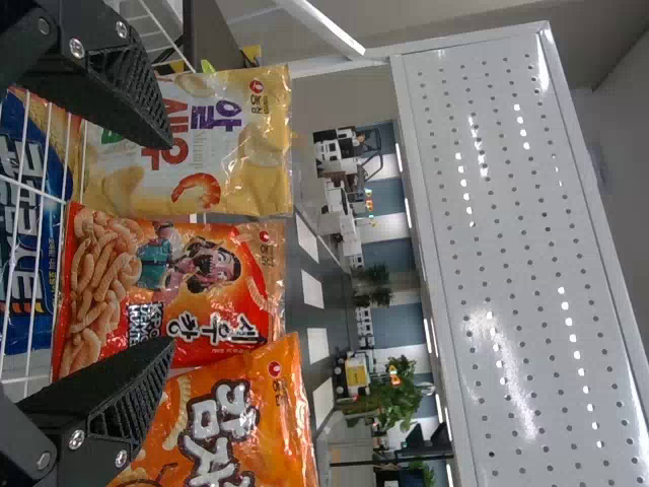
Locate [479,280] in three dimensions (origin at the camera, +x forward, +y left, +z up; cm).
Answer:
(41.6, -15.6, -4.1)

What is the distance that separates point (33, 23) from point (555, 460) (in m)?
0.469

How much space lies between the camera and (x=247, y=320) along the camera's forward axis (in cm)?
40.3

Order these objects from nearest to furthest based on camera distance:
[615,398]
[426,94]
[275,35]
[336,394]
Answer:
[615,398]
[426,94]
[275,35]
[336,394]

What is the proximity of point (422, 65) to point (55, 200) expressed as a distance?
0.439 metres

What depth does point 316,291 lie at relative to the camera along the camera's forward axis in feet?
19.885

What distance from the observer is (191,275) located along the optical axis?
38.9 cm

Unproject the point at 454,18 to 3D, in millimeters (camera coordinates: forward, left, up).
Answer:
(1841, -584, 1036)

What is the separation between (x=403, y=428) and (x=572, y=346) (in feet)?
21.075

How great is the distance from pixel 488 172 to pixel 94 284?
0.416 metres

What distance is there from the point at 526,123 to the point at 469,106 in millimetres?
68

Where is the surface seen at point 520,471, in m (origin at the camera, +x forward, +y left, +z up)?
(0.371, -0.180, -0.216)

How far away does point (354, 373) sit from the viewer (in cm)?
640.9

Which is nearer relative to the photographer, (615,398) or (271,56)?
(615,398)

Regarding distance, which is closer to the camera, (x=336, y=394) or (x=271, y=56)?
(x=271, y=56)

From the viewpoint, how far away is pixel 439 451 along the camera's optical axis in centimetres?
466.9

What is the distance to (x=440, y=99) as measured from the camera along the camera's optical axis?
1.538ft

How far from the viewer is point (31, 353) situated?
15.52 inches

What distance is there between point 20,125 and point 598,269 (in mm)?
607

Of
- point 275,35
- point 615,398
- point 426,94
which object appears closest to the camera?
point 615,398

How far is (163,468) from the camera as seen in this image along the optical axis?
0.358 metres

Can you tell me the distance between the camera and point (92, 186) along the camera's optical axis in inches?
16.21
